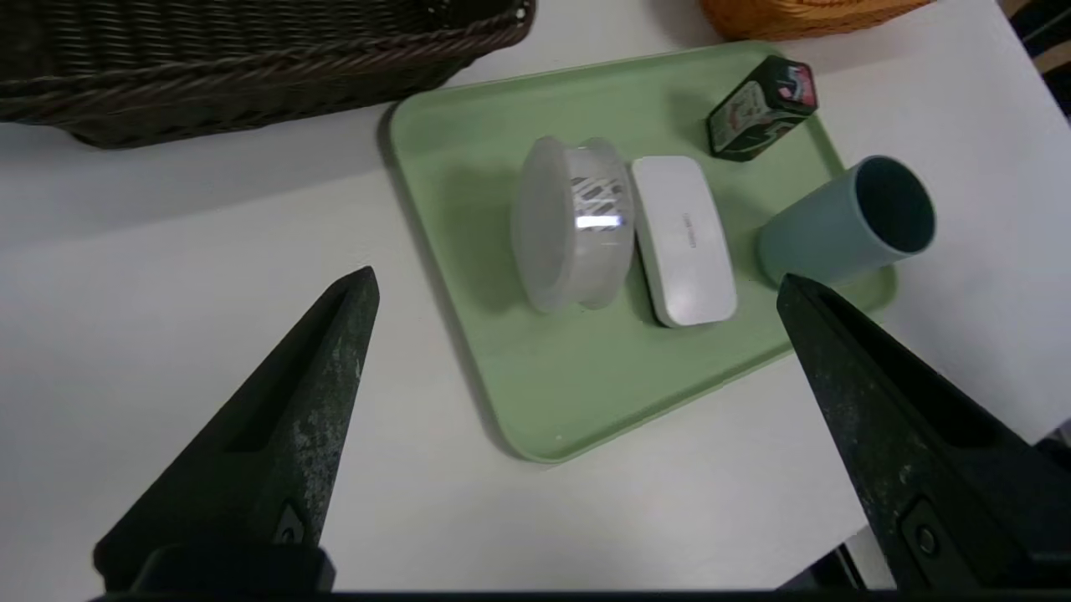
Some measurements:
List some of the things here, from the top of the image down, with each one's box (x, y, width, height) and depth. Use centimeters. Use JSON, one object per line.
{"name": "dark brown wicker basket", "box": [0, 0, 536, 148], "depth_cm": 23.3}
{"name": "green tray", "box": [390, 42, 453, 421], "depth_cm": 35.9}
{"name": "small dark green box", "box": [706, 55, 112, 106], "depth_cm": 38.2}
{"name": "clear tape roll", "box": [511, 137, 124, 176], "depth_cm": 28.6}
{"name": "blue-green cup", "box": [758, 156, 177, 129], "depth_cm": 39.0}

